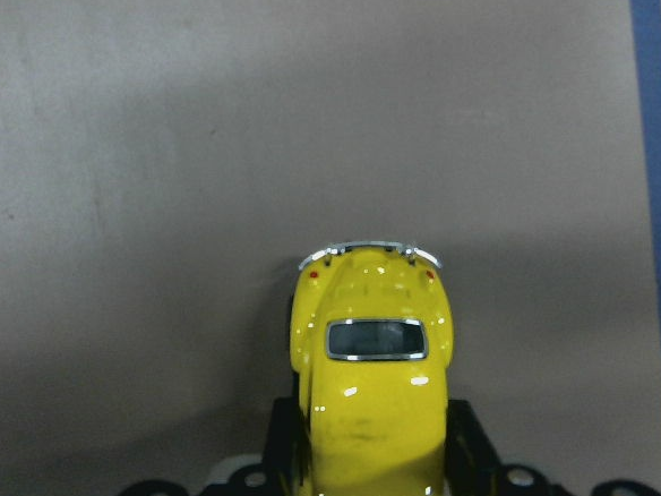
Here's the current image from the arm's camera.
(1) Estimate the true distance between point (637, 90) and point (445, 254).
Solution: 8.3 cm.
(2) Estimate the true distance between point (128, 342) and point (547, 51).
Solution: 16.7 cm.
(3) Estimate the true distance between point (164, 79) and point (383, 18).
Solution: 7.2 cm.
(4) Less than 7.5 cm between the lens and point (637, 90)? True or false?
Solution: False.
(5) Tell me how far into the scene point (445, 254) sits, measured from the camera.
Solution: 17.6 cm.
